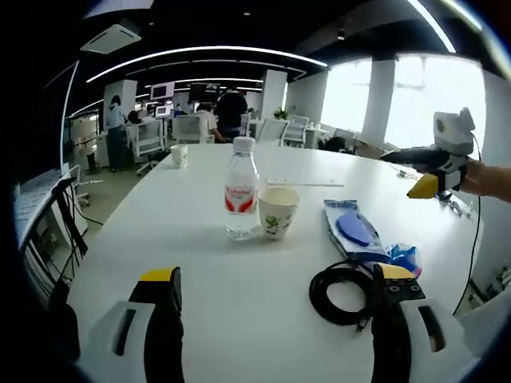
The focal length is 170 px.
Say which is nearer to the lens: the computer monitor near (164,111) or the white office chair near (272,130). The white office chair.
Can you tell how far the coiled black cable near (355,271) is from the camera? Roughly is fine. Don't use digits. Twenty-four centimetres.
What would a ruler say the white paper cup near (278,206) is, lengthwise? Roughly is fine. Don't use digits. Ten centimetres.
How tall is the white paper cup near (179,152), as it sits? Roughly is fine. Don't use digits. Eight centimetres.
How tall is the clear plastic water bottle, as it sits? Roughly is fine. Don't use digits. Seventeen centimetres.
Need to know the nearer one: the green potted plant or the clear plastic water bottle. The clear plastic water bottle.
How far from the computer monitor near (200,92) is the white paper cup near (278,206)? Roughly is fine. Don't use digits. Three hundred twenty-five centimetres.
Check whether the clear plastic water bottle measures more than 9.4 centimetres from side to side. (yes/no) No.
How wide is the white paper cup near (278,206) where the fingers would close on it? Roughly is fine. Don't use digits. Six centimetres.
